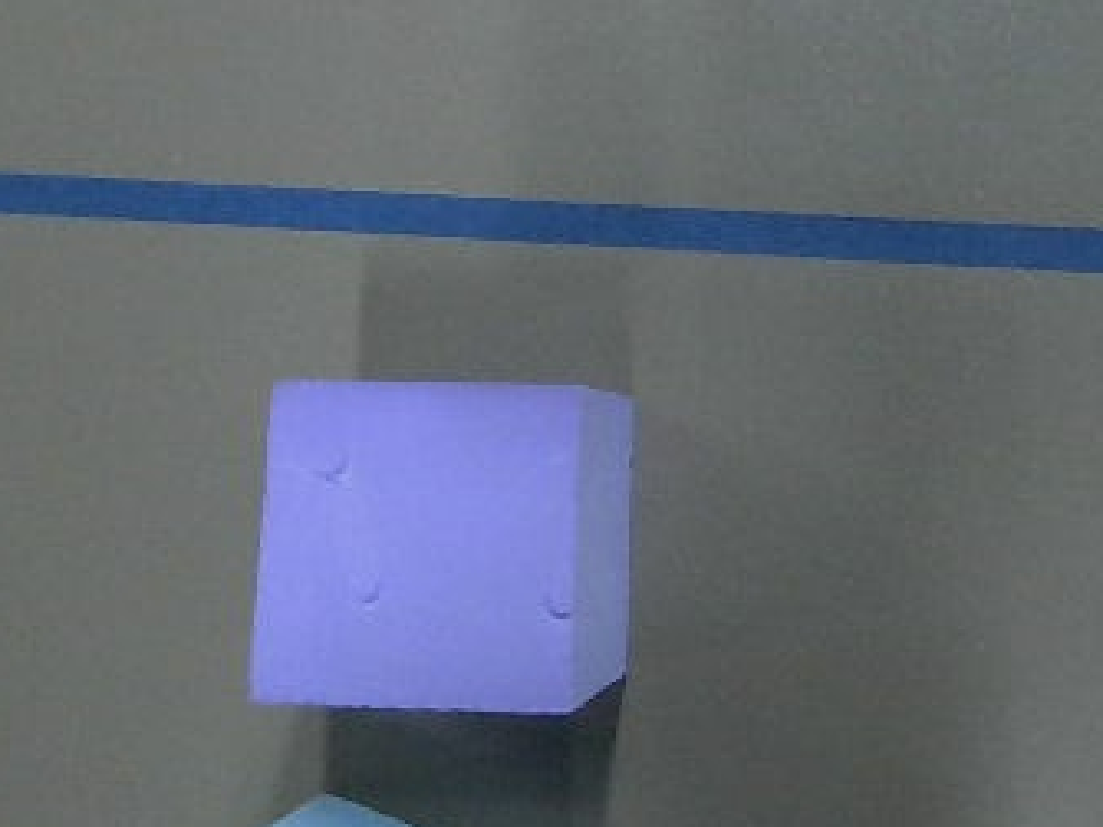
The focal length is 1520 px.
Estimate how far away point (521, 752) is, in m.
0.335
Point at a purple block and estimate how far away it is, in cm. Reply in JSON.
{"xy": [442, 558], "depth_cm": 28.4}
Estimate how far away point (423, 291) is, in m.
0.355
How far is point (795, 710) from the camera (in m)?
0.332
